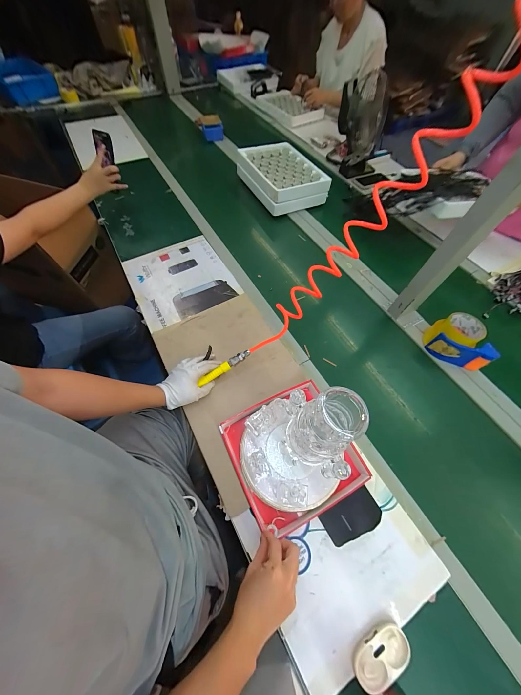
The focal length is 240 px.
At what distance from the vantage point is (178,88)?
154.8 centimetres

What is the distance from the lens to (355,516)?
0.487 metres

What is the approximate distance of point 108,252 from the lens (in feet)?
3.234

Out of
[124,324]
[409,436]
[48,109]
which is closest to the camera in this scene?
[409,436]

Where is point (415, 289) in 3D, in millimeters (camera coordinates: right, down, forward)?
(400, -151, 625)

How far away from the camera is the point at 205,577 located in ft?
1.279

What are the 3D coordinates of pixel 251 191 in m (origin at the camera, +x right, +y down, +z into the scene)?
(-0.036, -0.649, 1.005)

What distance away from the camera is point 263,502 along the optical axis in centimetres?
47.9

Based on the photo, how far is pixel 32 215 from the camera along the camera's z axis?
710 mm

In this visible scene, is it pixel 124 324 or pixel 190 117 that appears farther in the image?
pixel 190 117

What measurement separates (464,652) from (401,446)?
320mm

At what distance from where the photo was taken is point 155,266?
0.799 m

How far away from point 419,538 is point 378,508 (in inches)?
3.32

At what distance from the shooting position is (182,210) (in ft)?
3.205

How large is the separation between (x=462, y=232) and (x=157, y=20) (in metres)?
2.132

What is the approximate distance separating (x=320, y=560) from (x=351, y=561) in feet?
0.189

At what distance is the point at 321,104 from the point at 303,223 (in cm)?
104.2

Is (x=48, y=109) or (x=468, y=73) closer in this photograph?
(x=468, y=73)

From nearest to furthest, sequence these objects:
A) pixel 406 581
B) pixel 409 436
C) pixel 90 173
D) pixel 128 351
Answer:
pixel 406 581, pixel 409 436, pixel 90 173, pixel 128 351

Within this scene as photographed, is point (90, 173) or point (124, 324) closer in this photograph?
point (90, 173)

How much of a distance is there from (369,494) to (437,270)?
527 millimetres

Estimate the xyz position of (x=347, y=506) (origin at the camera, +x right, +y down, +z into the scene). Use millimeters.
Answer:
(179, 326, 495)

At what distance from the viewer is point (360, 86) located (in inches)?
40.98
